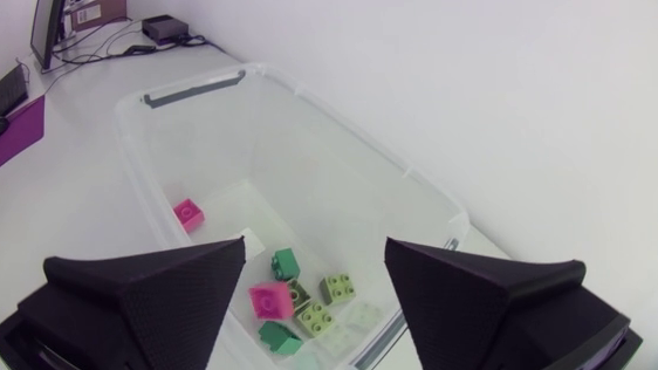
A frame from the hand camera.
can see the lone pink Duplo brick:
yes
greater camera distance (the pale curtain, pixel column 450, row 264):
no pale curtain in view
